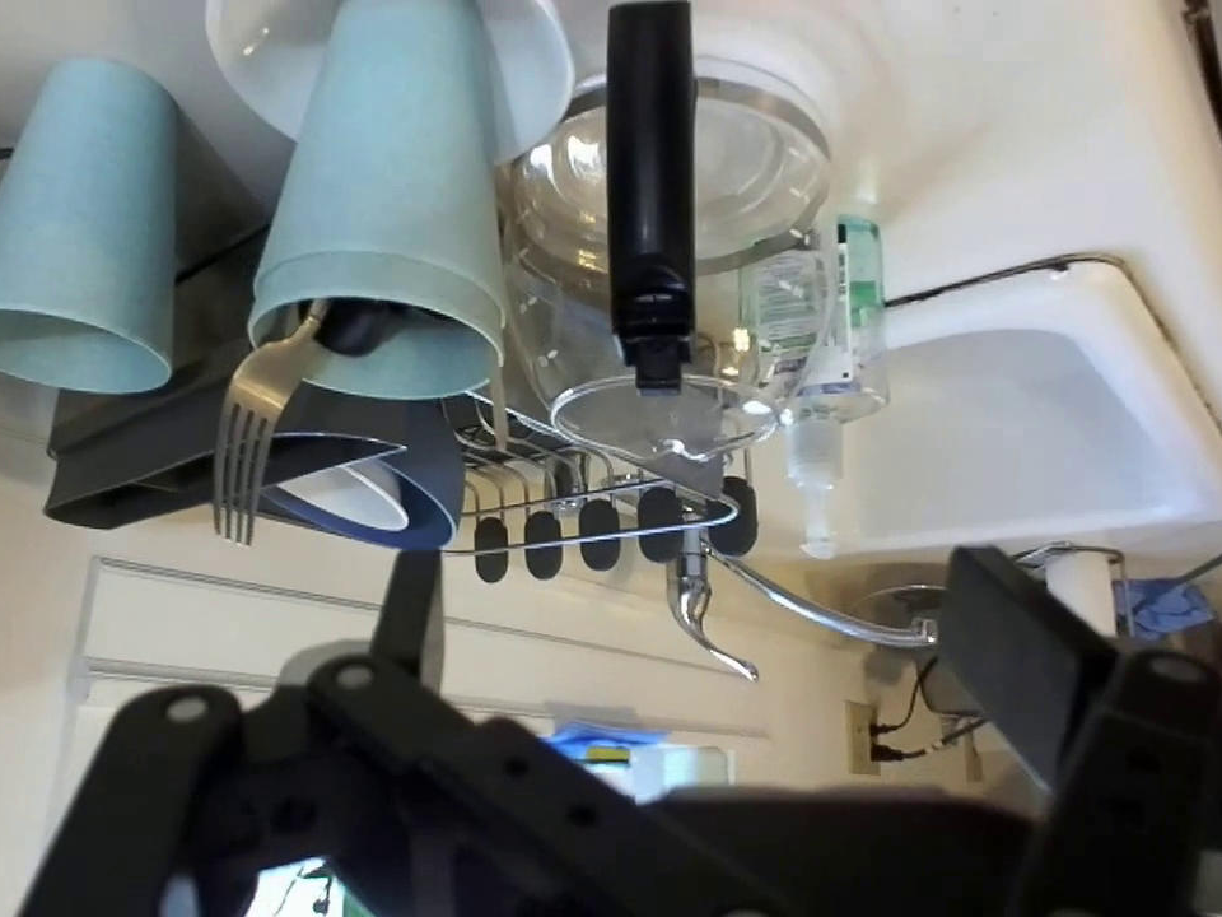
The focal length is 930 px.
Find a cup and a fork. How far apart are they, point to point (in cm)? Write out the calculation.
Cup: pixel (386, 153), depth ≈ 30.9 cm
Fork: pixel (269, 395), depth ≈ 33.8 cm
Difference in the image plane ≈ 9.1 cm
Depth difference = 33.8 - 30.9 = 2.9 cm
Distance = √(difference in the image plane² + depth difference²) = √(9.1² + 2.9²) = 9.6 cm
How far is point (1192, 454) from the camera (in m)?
0.752
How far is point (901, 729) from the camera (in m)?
1.557
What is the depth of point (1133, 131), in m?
0.412
